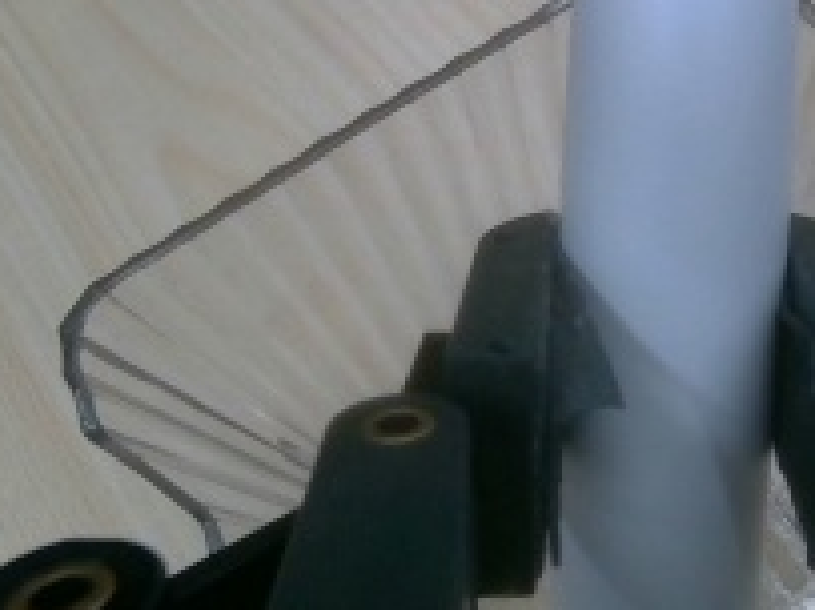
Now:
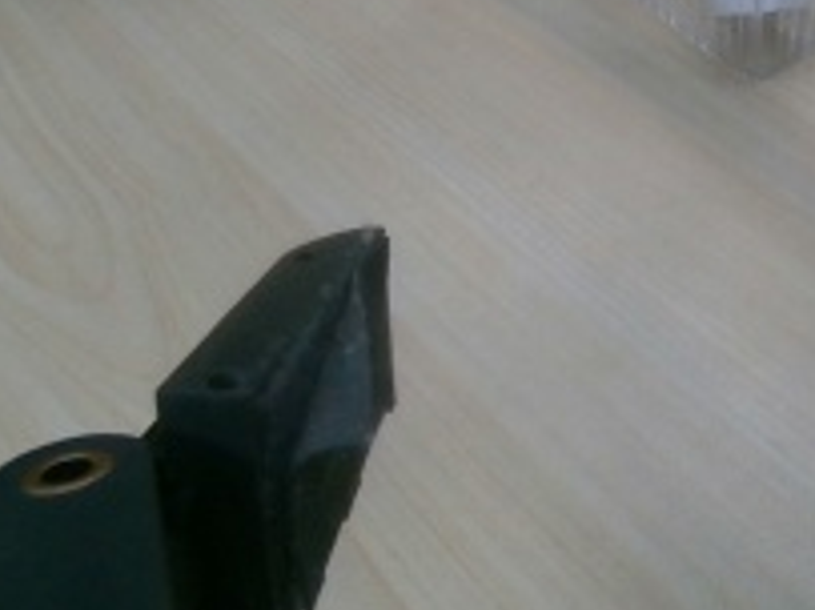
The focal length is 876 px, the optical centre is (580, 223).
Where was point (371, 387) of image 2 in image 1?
on the gripper
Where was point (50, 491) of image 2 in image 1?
on the gripper
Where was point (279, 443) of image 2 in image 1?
on the gripper
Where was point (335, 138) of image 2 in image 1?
out of view
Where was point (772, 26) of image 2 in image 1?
out of view
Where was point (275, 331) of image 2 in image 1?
on the gripper
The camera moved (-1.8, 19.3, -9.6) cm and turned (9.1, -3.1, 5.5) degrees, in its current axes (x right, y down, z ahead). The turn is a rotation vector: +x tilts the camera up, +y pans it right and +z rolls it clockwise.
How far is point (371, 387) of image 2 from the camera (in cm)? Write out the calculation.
In image 1: it moves with the camera, so can't triangulate
Depth ≈ 9.3 cm
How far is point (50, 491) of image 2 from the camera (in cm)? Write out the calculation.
In image 1: it moves with the camera, so can't triangulate
Depth ≈ 6.2 cm
